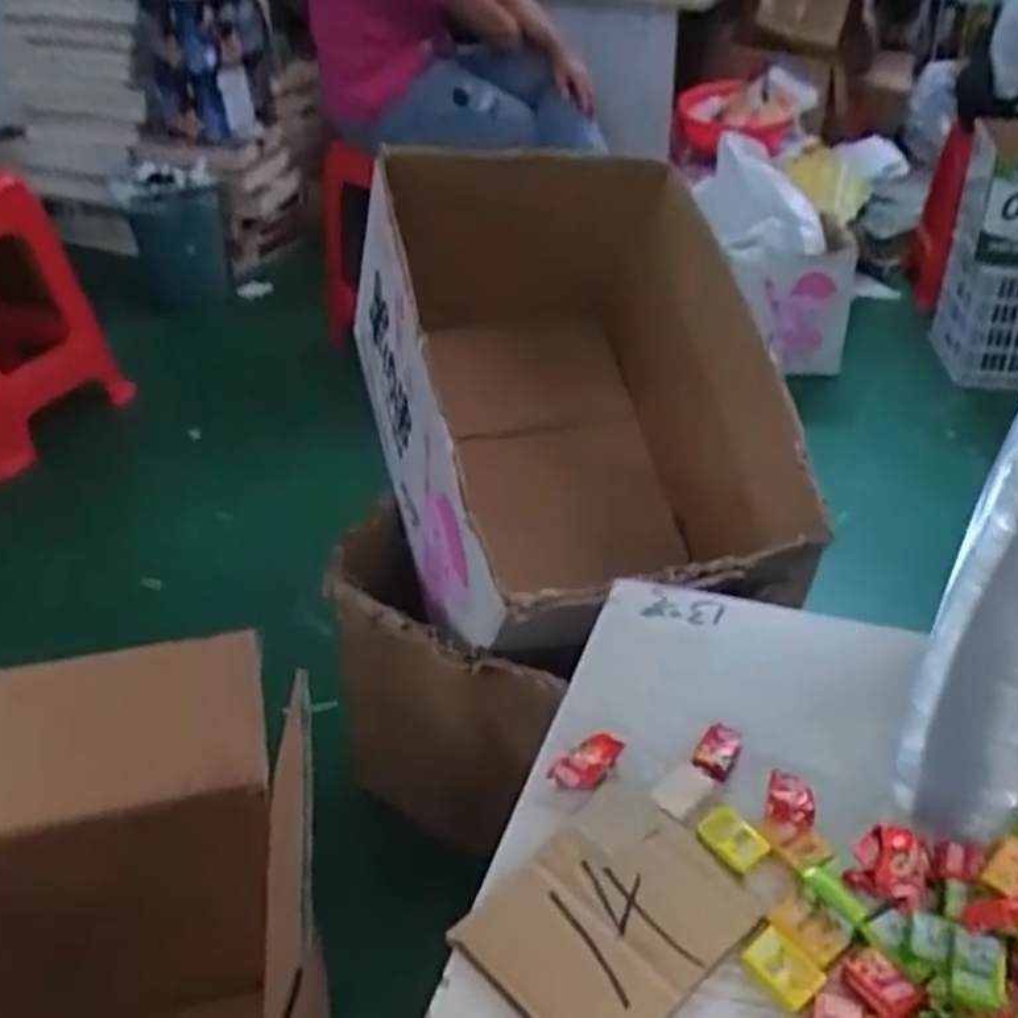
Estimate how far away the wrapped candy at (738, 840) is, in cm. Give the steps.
Edge pixels: (706, 813), (757, 864)
Actual size ≈ 2.9 cm
Apparent size = √((757 − 706)² + (864 − 813)²) = 72 px
Focal length ≈ 950 px
Depth = focal length × actual size / apparent size = 950 × 2.9 / 72 = 38.3 cm
